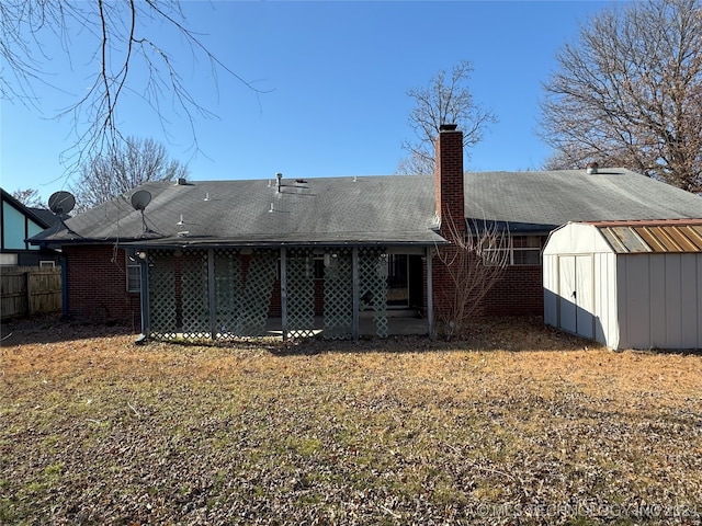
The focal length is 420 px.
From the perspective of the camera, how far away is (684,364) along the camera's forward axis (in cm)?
682

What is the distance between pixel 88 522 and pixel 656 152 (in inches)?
1008

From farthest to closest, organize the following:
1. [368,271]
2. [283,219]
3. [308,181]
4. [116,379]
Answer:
1. [308,181]
2. [283,219]
3. [368,271]
4. [116,379]

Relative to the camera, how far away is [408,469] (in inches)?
136

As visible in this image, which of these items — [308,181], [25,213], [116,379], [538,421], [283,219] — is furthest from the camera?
[25,213]

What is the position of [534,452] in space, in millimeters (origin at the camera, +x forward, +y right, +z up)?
(3709, 1635, -1683)

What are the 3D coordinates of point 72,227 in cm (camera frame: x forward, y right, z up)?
(1259, -840, 108)

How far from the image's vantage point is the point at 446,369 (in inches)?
265

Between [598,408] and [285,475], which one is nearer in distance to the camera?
[285,475]

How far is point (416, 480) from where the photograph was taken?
3275 millimetres

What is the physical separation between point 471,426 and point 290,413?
2001 mm

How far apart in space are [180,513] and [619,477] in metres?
3.32

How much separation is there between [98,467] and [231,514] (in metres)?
1.54

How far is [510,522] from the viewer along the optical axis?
9.02ft

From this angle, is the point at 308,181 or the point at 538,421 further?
the point at 308,181

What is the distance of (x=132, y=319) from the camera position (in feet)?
39.3

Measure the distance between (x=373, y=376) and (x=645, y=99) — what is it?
73.5 feet

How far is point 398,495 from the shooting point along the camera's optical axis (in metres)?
3.08

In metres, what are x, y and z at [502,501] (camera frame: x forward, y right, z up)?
(2.98, 1.08, -1.70)

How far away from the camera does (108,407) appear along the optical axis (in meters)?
5.16

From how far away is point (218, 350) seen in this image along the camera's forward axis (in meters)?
8.69

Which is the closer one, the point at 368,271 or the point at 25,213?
the point at 368,271

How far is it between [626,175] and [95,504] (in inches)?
711
